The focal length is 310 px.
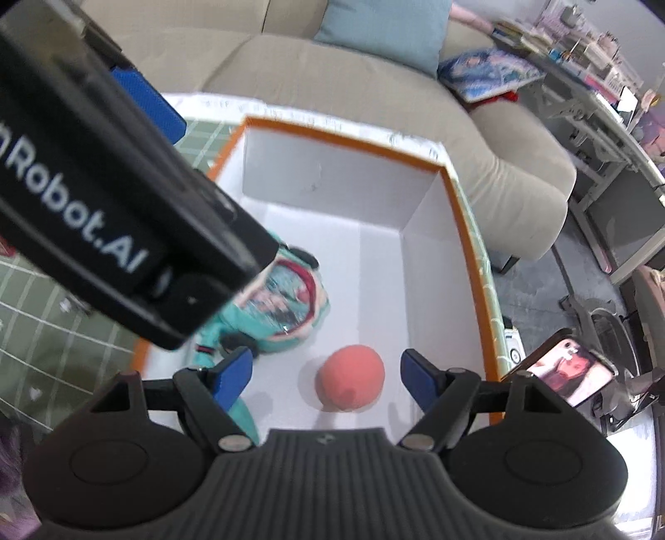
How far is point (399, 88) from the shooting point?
2.284 feet

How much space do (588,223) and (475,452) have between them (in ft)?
7.236

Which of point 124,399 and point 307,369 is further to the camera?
point 307,369

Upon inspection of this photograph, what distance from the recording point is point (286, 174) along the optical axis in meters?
0.324

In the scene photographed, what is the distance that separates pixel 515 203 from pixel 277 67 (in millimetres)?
697

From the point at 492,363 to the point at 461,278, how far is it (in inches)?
3.27

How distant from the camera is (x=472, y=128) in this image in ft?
2.321

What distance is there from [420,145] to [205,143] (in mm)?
397

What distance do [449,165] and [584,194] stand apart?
1827 mm

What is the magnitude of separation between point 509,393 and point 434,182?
0.928 feet

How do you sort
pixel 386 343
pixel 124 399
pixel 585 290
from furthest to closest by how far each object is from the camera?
pixel 585 290 > pixel 386 343 > pixel 124 399

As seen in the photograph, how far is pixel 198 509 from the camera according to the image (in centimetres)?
3.9

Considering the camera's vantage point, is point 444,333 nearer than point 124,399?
No

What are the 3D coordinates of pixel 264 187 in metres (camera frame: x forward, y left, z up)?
(0.337, 0.070, 0.106)

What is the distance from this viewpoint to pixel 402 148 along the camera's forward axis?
1.711ft

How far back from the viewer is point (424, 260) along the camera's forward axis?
31.6 centimetres

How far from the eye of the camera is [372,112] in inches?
22.98

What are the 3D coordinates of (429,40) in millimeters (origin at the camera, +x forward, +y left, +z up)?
(805, -365, 847)

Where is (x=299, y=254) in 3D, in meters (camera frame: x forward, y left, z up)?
(0.294, 0.026, 0.025)

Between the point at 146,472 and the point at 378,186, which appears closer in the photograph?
the point at 146,472

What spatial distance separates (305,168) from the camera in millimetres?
318

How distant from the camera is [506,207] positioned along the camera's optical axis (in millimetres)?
699

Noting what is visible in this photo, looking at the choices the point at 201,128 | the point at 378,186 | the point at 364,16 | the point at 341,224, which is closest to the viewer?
the point at 378,186
